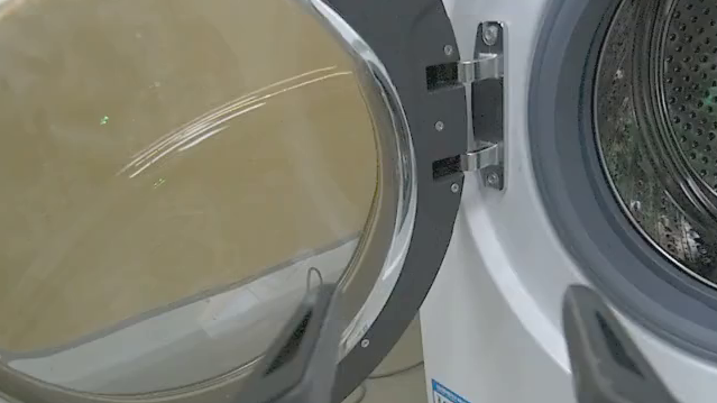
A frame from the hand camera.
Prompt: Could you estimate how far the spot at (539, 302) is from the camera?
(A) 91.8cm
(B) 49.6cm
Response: (B) 49.6cm

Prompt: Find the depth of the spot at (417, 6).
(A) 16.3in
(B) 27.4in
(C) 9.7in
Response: (A) 16.3in

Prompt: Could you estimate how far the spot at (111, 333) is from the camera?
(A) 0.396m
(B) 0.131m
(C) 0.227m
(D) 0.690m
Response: (A) 0.396m

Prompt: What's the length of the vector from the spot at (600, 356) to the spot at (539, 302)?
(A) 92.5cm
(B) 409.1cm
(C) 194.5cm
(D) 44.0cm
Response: (D) 44.0cm

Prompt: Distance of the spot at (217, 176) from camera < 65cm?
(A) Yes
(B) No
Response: (A) Yes

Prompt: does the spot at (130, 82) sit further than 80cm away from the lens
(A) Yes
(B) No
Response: (B) No

